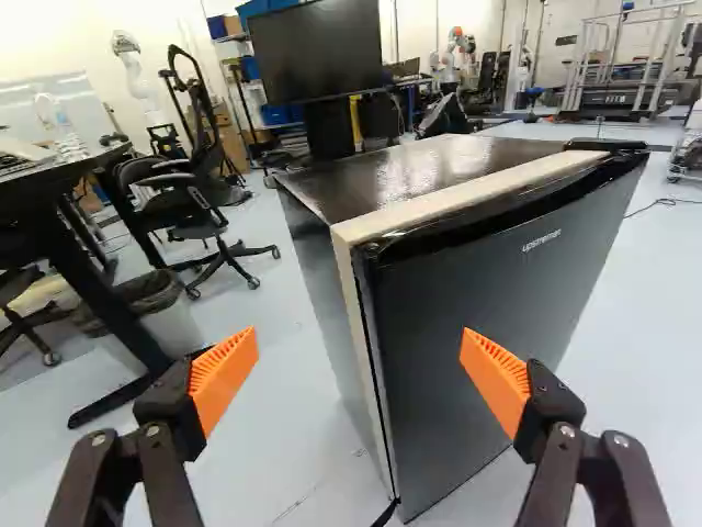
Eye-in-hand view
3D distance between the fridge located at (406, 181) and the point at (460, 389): 325 millimeters
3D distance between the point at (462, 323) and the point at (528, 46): 10202 millimeters
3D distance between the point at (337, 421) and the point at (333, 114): 3780 millimeters
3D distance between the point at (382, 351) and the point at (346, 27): 3372 millimeters
